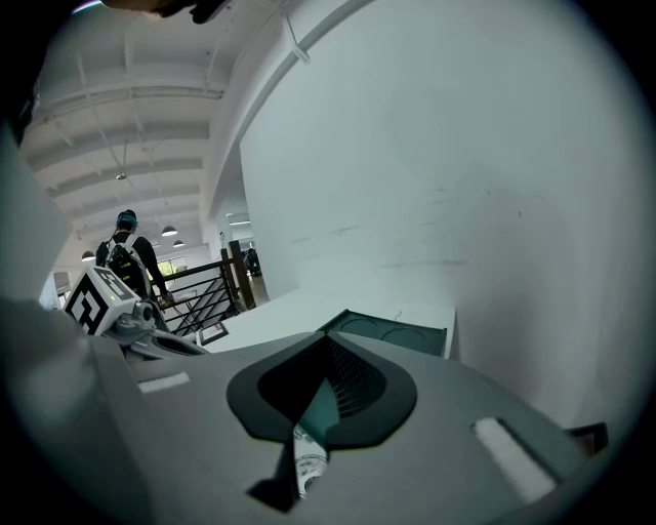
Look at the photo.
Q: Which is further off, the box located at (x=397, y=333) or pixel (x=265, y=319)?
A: pixel (x=265, y=319)
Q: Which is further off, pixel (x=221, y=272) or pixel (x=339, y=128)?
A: pixel (x=221, y=272)
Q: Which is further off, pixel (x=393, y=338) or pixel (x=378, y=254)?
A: pixel (x=378, y=254)
